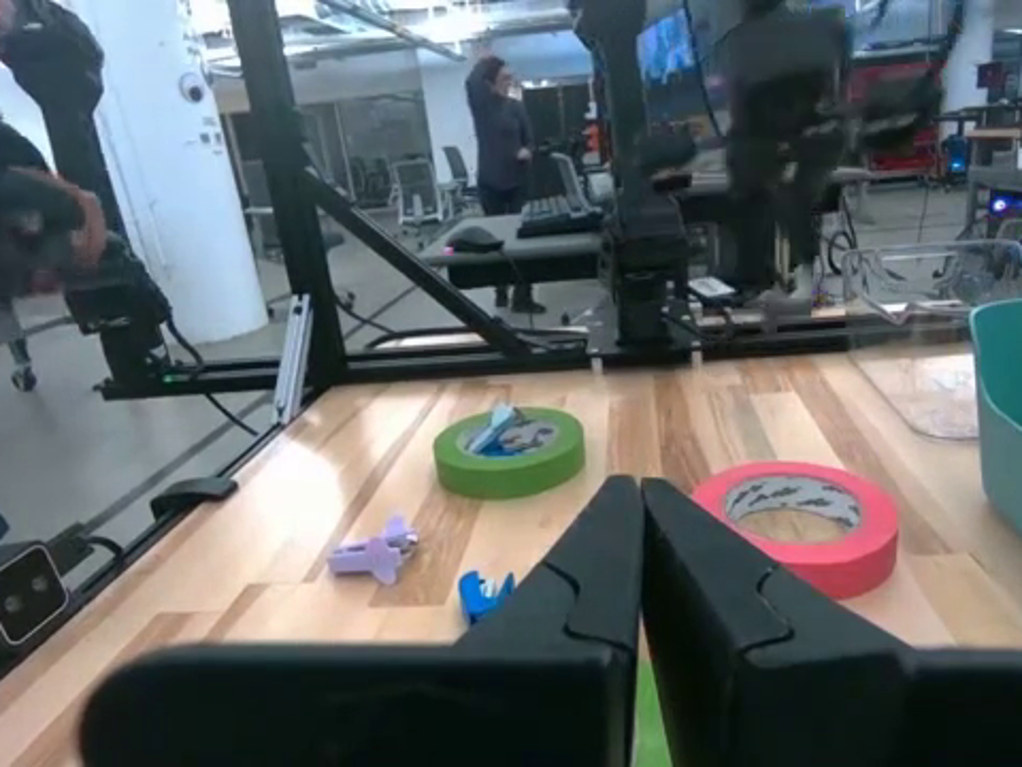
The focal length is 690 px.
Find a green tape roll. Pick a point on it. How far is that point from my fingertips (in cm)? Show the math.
Where the fingertips would meet: at (642, 503), depth ≈ 10.9 cm
Green tape roll: at (484, 478), depth ≈ 50.6 cm
Ahead = object depth − fingertip depth = 50.6 − 10.9 = 39.7 cm
Right of the fingertips ≈ -7.7 cm
Down from the fingertips ≈ 4.9 cm
Total distance = √(ahead² + right² + down²) = √(39.7² + (-7.7)² + 4.9²) = 40.7 cm
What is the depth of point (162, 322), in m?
0.834
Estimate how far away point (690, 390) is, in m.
0.669
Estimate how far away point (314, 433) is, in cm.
65.7
